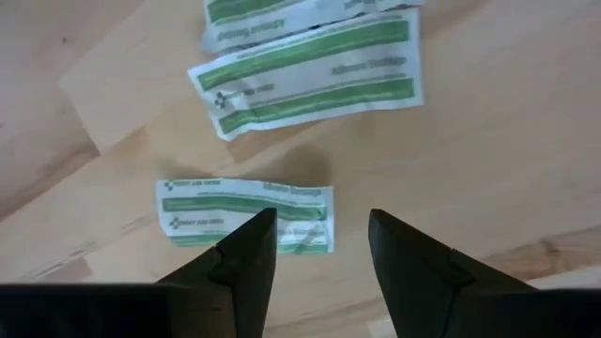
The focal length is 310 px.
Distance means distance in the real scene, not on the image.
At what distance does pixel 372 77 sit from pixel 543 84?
5.8cm

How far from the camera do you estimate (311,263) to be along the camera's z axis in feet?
0.482

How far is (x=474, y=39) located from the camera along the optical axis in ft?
0.345

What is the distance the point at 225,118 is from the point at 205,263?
8.7 centimetres

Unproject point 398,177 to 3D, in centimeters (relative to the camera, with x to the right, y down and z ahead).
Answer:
(3.9, 0.3, 12.5)

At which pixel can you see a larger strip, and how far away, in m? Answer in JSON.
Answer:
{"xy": [310, 69], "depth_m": 0.121}

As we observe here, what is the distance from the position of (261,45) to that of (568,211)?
133mm

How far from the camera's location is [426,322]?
0.071 meters

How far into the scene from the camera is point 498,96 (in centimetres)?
10.8

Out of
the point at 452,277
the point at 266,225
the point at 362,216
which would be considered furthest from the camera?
the point at 362,216

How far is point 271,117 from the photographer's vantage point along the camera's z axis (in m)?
0.131

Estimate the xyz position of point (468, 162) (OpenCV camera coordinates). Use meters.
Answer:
(0.063, -0.003, 0.116)

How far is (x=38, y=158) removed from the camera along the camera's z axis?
18.0 centimetres

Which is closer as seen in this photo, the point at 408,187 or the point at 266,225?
the point at 266,225

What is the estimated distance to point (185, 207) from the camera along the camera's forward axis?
15.8 cm

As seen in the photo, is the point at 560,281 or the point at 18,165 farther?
the point at 18,165

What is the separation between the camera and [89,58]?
0.498 ft

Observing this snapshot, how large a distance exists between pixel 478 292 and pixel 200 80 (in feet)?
0.416
